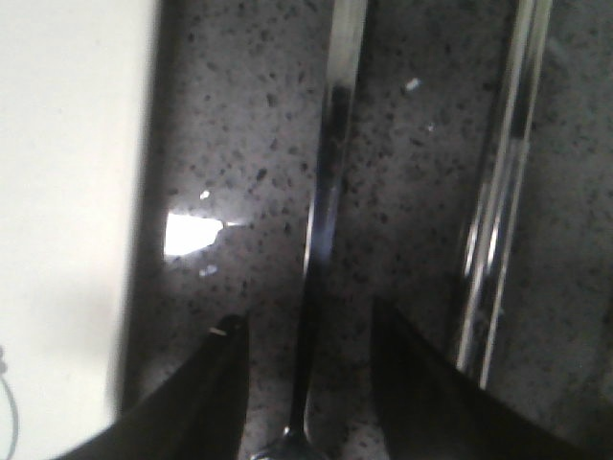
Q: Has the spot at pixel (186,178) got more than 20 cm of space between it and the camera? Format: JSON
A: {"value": false}
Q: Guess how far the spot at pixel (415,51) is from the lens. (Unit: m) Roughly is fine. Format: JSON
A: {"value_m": 0.12}
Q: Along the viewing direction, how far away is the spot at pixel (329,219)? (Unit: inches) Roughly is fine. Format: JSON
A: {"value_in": 5}
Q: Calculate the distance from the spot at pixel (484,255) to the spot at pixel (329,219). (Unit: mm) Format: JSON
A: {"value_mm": 44}
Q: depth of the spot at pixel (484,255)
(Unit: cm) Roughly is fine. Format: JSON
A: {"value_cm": 13}
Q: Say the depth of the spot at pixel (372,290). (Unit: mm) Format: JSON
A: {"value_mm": 132}
